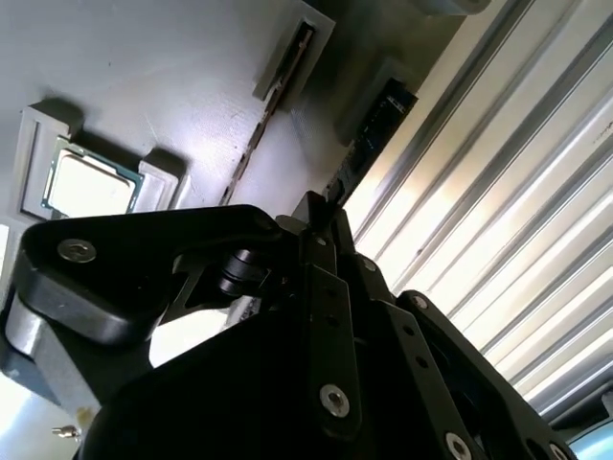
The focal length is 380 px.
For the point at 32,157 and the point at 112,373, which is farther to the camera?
the point at 32,157

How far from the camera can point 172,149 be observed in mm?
168

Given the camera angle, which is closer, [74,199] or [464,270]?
[74,199]

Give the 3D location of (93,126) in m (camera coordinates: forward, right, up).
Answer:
(0.164, -0.093, 0.045)

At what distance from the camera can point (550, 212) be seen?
19.3cm

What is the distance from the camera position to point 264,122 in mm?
159

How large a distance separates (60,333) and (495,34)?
0.584ft

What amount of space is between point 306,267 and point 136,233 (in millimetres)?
43

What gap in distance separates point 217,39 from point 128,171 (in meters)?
0.067

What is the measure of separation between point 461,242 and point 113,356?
179 mm

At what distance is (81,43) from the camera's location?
0.147m

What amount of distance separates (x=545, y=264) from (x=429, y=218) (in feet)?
0.247

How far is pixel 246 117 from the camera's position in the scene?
0.530ft

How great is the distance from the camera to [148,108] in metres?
0.160

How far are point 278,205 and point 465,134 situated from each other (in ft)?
0.304

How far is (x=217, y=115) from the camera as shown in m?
0.161

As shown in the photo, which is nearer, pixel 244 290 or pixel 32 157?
pixel 244 290

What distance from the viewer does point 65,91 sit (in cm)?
15.6

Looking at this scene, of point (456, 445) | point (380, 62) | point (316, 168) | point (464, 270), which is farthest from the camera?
point (464, 270)

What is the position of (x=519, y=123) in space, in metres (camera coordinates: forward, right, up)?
(0.170, 0.097, 0.048)

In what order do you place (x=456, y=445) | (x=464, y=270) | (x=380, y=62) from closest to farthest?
(x=456, y=445)
(x=380, y=62)
(x=464, y=270)

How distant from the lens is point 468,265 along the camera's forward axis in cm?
21.0

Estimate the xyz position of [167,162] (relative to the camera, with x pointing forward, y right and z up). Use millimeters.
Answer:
(169, -62, 30)
